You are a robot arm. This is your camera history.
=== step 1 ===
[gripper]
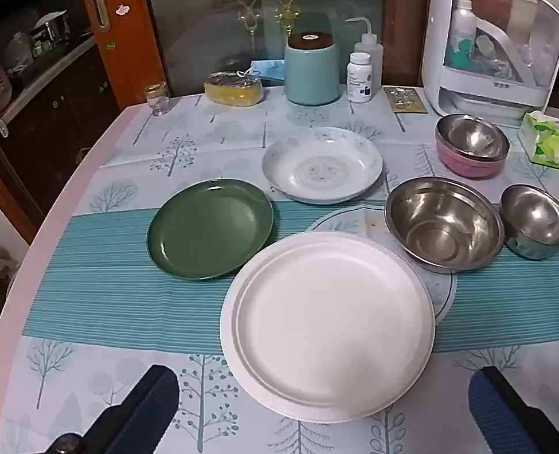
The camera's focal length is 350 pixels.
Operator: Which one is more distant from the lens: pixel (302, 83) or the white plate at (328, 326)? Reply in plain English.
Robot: Pixel (302, 83) is farther.
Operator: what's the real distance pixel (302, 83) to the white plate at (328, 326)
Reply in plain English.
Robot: Approximately 484 mm.
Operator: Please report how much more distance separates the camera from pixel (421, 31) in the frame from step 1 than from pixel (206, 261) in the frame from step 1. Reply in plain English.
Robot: 240 mm.
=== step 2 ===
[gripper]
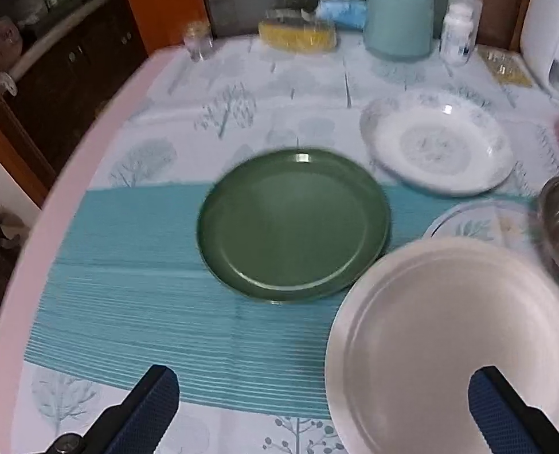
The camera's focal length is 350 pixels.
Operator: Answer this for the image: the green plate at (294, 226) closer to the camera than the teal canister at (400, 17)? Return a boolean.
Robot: True
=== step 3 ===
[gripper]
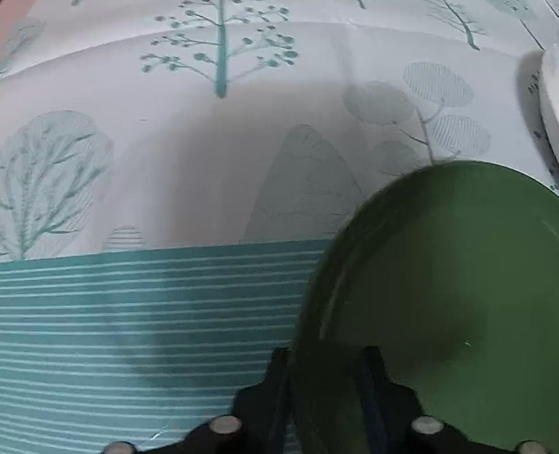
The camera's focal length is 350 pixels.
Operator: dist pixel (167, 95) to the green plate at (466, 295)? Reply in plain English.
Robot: My estimate is 165 mm.
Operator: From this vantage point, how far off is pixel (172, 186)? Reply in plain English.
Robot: Somewhere near 146 mm.
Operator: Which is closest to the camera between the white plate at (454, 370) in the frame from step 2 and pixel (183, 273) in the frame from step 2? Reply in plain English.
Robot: That would be the white plate at (454, 370) in the frame from step 2.
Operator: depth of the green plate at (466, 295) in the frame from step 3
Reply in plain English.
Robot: 128 mm, roughly.
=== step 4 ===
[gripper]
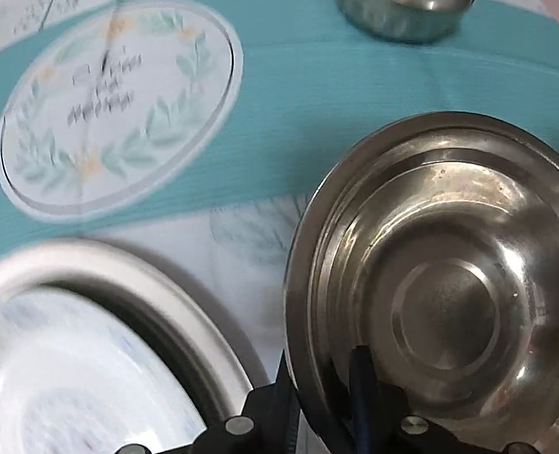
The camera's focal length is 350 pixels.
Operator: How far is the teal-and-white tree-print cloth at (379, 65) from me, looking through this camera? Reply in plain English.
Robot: Close to 231 mm.
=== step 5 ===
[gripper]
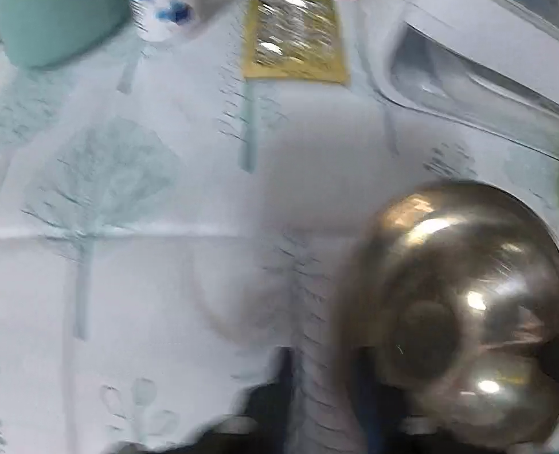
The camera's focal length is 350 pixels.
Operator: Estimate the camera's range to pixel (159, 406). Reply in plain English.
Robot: The depth is 141 mm.
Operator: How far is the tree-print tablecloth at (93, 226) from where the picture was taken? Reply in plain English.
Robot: 170 mm or so.
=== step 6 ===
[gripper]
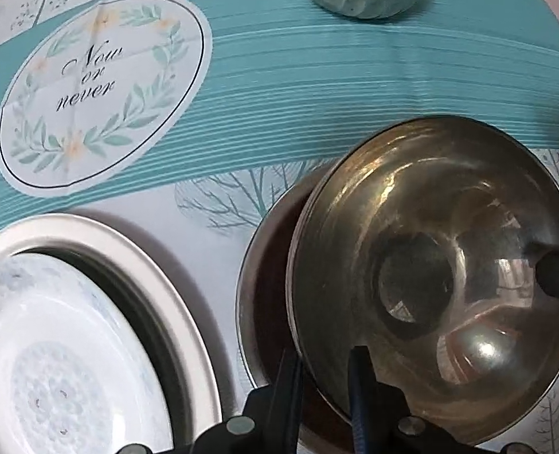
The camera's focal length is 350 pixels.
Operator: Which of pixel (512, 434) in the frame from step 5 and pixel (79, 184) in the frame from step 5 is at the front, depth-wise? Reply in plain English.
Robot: The nearer one is pixel (512, 434) in the frame from step 5.
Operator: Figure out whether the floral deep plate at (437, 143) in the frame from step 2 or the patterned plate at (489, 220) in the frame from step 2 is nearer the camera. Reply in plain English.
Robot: The patterned plate sits closer.
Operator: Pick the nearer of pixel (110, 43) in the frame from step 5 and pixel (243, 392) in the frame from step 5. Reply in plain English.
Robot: Pixel (243, 392) in the frame from step 5 is nearer.
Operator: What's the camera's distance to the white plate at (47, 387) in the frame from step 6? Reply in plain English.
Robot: About 165 mm.
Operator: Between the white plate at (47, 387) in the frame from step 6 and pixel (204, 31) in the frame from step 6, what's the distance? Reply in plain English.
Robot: It's about 271 mm.
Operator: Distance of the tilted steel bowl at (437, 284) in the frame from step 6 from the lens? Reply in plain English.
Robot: 139 mm or so.
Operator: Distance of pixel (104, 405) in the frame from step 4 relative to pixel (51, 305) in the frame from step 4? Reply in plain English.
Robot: roughly 56 mm
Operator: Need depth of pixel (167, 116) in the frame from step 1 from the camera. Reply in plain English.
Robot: I'd say 737 mm.
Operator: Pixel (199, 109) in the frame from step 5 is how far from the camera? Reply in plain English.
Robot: Its depth is about 203 mm.
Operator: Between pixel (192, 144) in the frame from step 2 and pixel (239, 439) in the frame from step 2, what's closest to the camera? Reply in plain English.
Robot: It's pixel (239, 439) in the frame from step 2.
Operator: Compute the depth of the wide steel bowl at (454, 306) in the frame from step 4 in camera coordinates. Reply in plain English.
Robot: I'd say 144 mm.
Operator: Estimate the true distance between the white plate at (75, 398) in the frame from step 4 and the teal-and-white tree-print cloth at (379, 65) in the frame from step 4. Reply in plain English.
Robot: My estimate is 284 mm.
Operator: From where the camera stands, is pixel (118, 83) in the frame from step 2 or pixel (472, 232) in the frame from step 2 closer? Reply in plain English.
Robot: Going with pixel (472, 232) in the frame from step 2.
